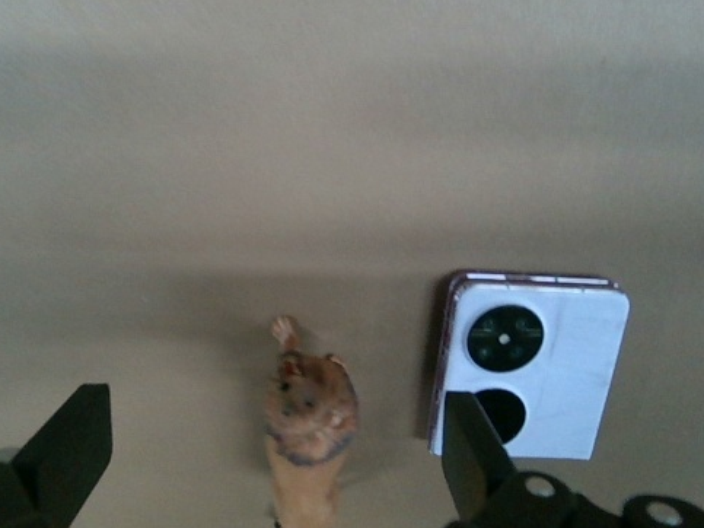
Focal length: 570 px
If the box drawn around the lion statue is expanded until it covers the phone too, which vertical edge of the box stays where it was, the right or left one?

left

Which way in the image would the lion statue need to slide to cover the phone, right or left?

right

